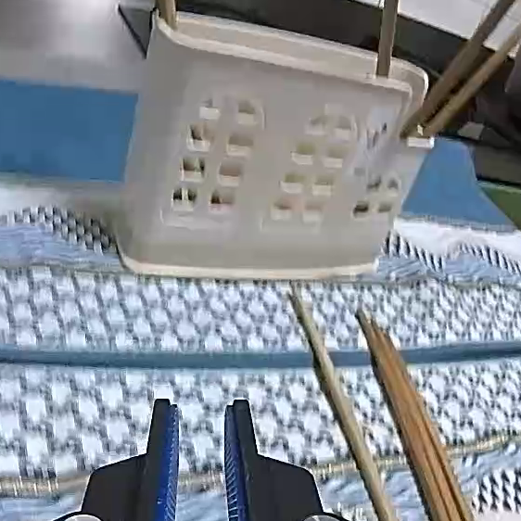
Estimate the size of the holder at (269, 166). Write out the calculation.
Real size ≈ 16.0 cm
Edges: (243, 276), (298, 34)
Apparent size = √((298 − 243)² + (276 − 34)²) = 248 px
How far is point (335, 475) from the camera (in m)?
0.260
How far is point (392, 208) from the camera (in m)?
0.381
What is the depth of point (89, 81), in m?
0.649
